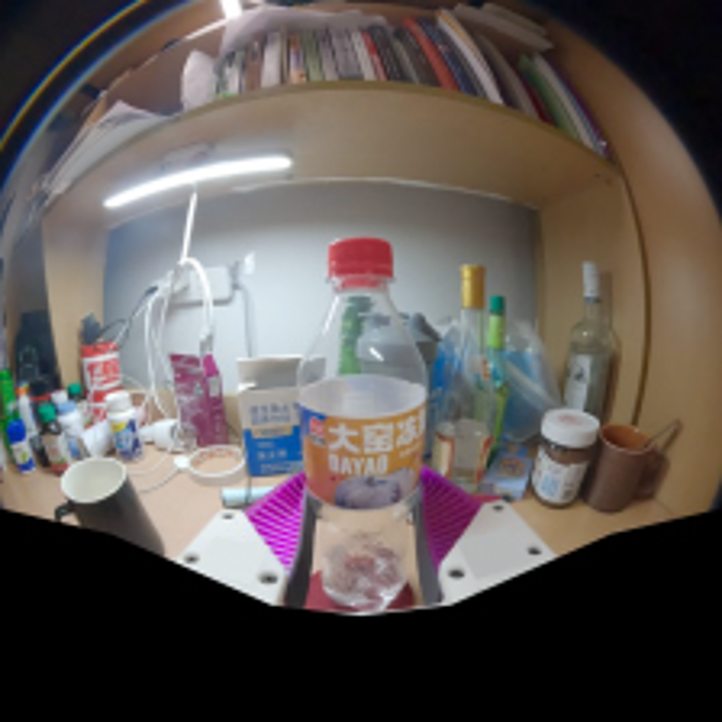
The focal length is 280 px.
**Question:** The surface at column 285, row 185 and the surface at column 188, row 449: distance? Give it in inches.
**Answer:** ~22.2 inches

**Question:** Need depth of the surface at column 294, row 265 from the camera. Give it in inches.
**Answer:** ~22.2 inches

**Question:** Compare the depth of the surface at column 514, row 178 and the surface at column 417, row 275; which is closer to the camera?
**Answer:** The surface at column 514, row 178

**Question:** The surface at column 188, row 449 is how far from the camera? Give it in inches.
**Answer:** ~15.7 inches

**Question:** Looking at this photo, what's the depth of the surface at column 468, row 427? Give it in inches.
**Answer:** ~11.5 inches

